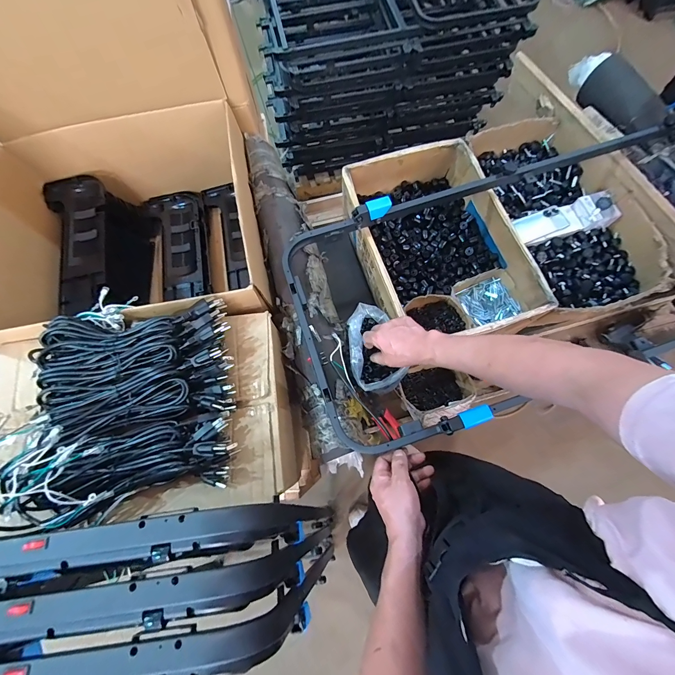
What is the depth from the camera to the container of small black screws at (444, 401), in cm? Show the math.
Edges: (399, 394), (475, 394)
Actual size across the line of sight ≈ 18.6 cm
Size in the image = 475 - 399 = 76 px
Focal length ≈ 320 px
Depth = focal length · actual size / size in the image = 320 · 18.6 / 76 = 78.3 cm
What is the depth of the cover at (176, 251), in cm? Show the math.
Edges: (173, 193), (192, 297)
Actual size across the line of sight ≈ 30.6 cm
Size in the image = √((192 - 173)² + (297 - 193)²) = 106 px
Depth = focal length · actual size / size in the image = 320 · 30.6 / 106 = 92.4 cm
